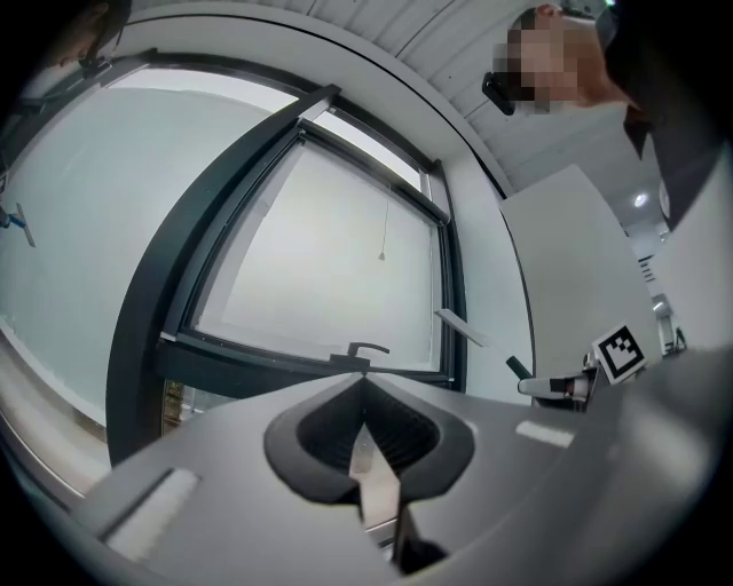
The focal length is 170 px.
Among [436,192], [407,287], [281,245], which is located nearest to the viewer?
[281,245]

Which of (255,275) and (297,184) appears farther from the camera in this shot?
(297,184)

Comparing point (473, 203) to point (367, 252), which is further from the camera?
point (473, 203)

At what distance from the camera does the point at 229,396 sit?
0.807ft

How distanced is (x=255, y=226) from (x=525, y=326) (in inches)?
34.82

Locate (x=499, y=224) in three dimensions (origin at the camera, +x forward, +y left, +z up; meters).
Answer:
(0.629, -0.595, 0.300)

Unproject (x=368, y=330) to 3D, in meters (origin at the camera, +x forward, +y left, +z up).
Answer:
(0.523, -0.008, -0.116)

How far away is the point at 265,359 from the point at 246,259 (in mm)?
249

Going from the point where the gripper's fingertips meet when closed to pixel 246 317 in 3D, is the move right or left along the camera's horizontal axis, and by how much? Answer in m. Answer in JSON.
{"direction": "left", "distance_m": 0.281}

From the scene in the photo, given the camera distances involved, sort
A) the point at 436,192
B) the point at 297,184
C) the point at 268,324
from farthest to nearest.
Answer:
the point at 436,192, the point at 297,184, the point at 268,324

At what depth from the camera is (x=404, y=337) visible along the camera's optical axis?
598 millimetres

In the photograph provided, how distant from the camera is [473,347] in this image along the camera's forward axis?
601mm

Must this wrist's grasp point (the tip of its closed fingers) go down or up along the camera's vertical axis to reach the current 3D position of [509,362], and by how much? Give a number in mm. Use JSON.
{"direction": "down", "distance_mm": 69}

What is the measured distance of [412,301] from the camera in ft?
2.19

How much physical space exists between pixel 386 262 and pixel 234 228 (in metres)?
0.49

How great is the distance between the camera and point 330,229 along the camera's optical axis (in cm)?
54.1

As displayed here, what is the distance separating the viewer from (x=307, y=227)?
1.631 ft

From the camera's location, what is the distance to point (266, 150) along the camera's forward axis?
374 mm

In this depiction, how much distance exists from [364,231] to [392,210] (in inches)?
9.48

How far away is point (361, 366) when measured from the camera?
0.43 meters

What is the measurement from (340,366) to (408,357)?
0.29 meters

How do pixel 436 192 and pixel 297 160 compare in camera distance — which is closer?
pixel 297 160

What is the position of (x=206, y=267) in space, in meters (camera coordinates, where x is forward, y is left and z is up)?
(0.275, 0.318, 0.051)

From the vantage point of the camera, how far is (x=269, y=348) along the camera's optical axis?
1.195ft

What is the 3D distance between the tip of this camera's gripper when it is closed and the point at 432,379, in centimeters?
52.9

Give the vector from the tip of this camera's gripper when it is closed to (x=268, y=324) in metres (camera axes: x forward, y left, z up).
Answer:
(0.266, 0.237, -0.023)

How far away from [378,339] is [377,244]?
0.35m
